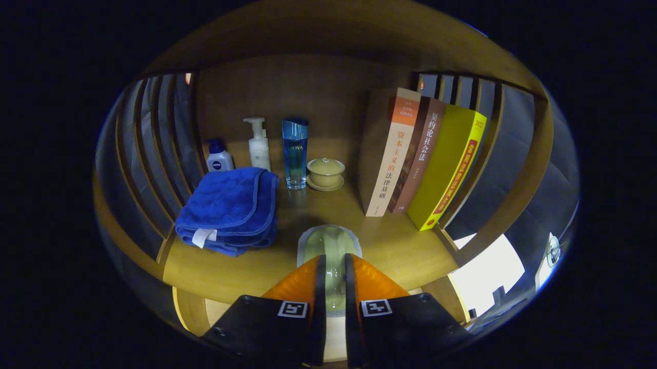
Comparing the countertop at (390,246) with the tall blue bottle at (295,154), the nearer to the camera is the countertop.
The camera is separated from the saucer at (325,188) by 38.3 centimetres.
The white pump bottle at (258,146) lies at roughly 32.4 centimetres from the camera.
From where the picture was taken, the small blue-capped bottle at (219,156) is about 31.3 centimetres away.
